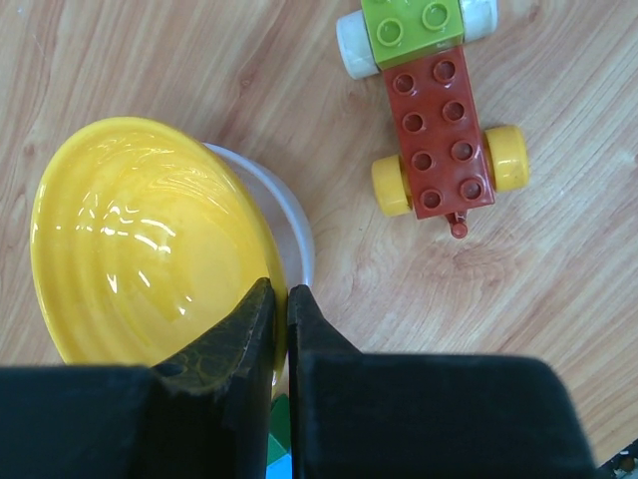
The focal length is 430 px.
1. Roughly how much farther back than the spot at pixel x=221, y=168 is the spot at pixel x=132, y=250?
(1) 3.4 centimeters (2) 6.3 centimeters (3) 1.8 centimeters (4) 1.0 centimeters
(2) 6.3 centimeters
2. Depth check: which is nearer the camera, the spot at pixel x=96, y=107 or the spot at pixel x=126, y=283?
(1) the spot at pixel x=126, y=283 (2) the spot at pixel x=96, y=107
(1) the spot at pixel x=126, y=283
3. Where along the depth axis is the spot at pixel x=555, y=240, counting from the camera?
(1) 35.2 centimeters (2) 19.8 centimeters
(2) 19.8 centimeters
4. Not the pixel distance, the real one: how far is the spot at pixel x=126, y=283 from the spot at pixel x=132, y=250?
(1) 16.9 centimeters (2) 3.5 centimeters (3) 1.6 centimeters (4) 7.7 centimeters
(3) 1.6 centimeters
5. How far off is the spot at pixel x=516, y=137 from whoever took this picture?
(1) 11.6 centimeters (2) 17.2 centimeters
(2) 17.2 centimeters
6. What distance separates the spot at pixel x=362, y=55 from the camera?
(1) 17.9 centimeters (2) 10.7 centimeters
(1) 17.9 centimeters
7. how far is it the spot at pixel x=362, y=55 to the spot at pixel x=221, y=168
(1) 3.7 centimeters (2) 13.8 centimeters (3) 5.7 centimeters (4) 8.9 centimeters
(4) 8.9 centimeters
